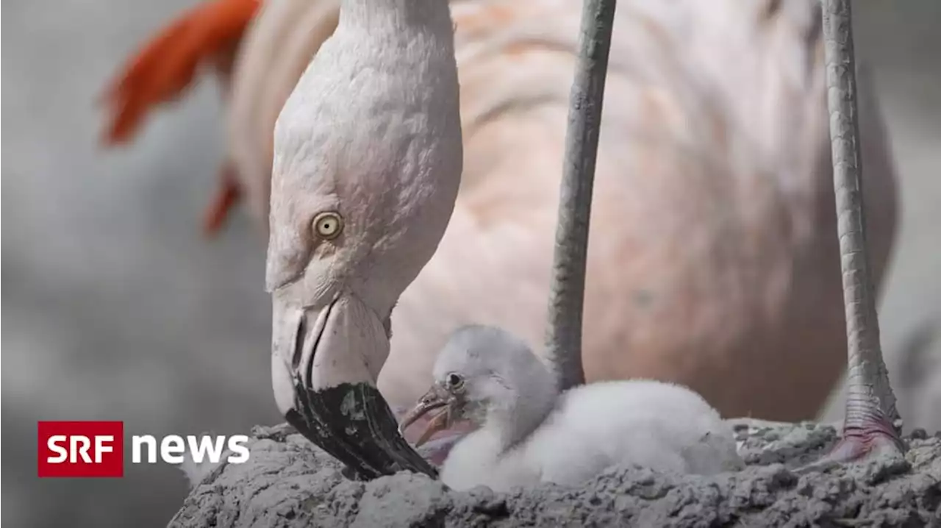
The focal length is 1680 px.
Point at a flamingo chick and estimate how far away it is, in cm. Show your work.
Position in the image: (563, 419)
Endpoints: (422, 399), (735, 447)
Apparent size = √((735 - 422)² + (447 - 399)²) = 317 px
Actual size ≈ 14.5 cm
Depth = focal length · actual size / apparent size = 1680 · 14.5 / 317 = 76.8 cm
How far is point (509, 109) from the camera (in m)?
1.067
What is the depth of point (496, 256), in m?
1.017
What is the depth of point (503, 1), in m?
1.145
